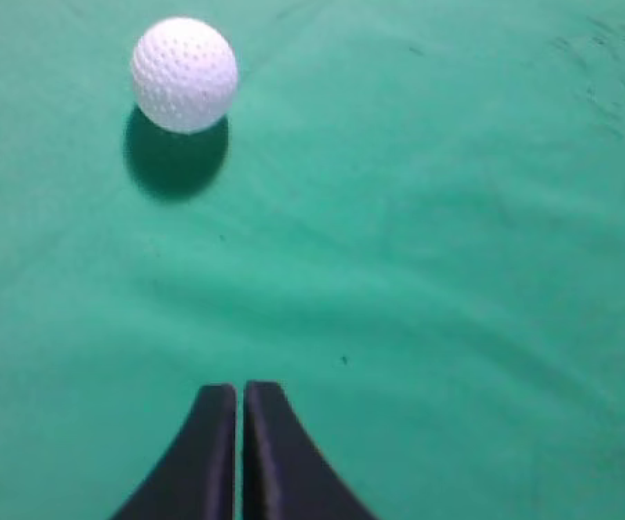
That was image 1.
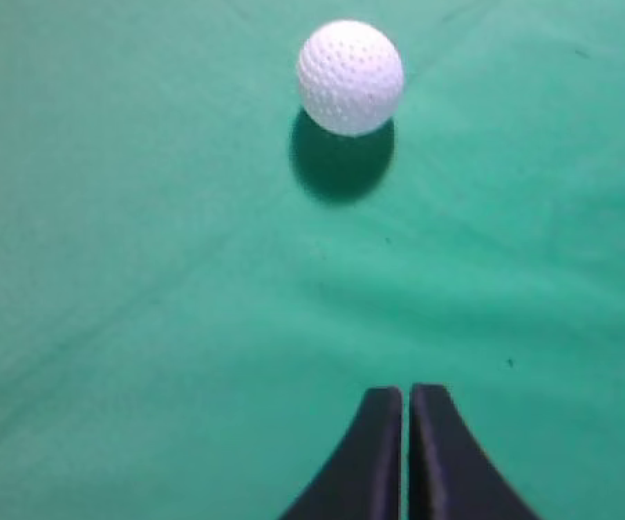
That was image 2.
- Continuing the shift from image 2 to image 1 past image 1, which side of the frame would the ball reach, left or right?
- Left.
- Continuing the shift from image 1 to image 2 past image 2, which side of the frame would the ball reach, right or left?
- Right.
